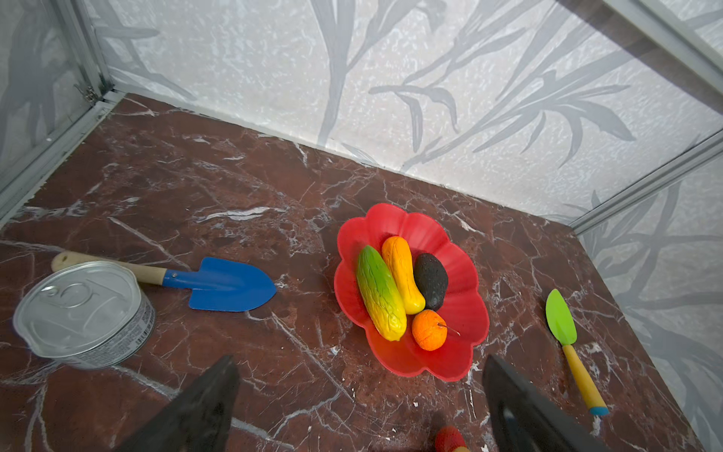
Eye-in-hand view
[INFO] the green trowel at pixel (561, 320) distance from the green-yellow oblong fruit at pixel (381, 298) (m): 0.42
[INFO] width across the orange ball (m): 0.05
[INFO] the red scalloped fruit bowl vs the silver can farther: red scalloped fruit bowl
[INFO] lens-to-green trowel at pixel (561, 320) distance (m): 0.51
[INFO] estimated width of the green-yellow oblong fruit (m): 0.05
